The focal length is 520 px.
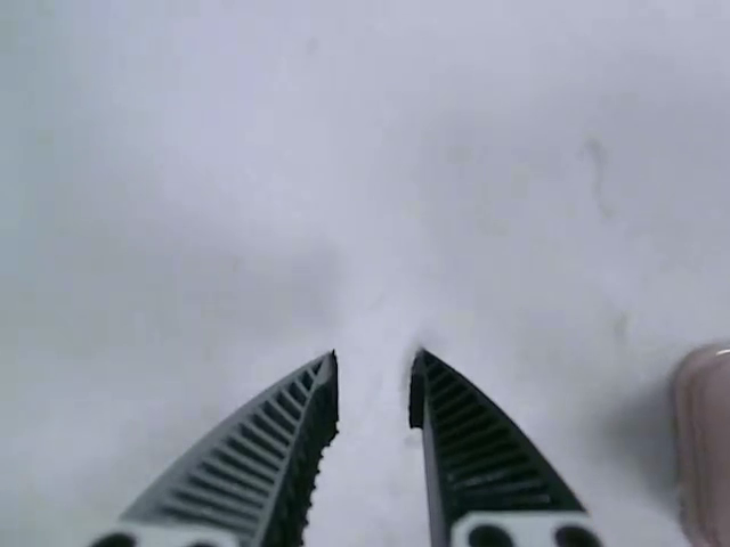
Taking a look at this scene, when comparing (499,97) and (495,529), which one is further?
(499,97)

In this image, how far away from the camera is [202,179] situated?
158 millimetres

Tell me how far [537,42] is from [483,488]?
0.449 ft

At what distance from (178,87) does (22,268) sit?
72 mm

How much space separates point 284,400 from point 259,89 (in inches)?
3.78

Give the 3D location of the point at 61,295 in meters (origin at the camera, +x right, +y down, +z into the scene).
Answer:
(-0.088, 0.009, 0.157)

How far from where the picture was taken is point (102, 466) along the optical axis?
0.529ft

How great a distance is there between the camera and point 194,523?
0.08 meters

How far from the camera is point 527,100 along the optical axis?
0.16 meters

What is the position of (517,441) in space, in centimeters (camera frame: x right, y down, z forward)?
(3.0, 3.2, 9.5)

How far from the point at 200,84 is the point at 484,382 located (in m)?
0.13

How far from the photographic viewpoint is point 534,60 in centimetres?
16.3

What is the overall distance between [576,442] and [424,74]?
12.7cm

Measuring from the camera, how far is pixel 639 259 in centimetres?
16.7

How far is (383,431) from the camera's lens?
164 millimetres

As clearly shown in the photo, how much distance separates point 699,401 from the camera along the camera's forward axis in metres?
0.16

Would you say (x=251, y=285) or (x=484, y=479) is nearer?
(x=484, y=479)

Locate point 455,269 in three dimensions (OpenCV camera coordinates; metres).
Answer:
(0.033, 0.001, 0.164)

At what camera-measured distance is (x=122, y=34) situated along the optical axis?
0.15 meters

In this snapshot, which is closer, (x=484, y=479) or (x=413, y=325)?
(x=484, y=479)

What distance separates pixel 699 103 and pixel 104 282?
0.20 meters
